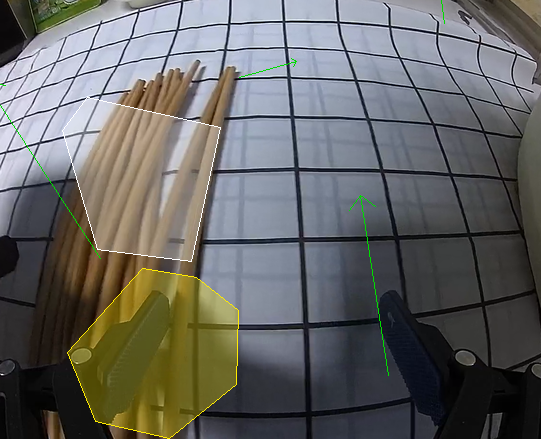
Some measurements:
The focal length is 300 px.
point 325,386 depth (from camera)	0.108 metres
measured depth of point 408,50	0.205 metres
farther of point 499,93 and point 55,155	point 499,93
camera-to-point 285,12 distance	0.211 metres
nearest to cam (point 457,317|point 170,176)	point 457,317
